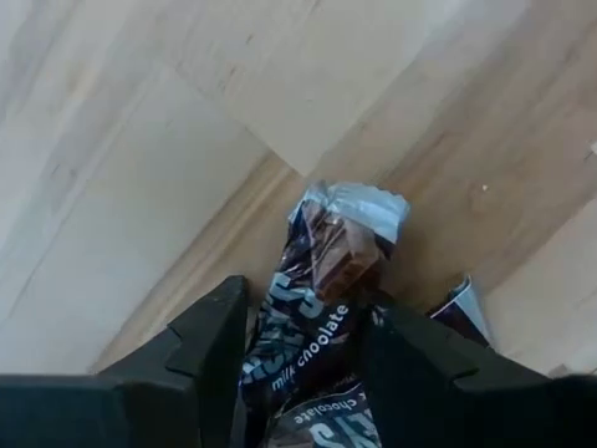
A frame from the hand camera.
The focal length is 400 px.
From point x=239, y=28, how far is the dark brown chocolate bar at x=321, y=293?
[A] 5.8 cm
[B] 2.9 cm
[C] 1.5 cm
A
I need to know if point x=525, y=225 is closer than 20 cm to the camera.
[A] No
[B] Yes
B
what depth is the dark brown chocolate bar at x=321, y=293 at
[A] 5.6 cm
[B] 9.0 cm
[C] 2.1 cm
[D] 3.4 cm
B
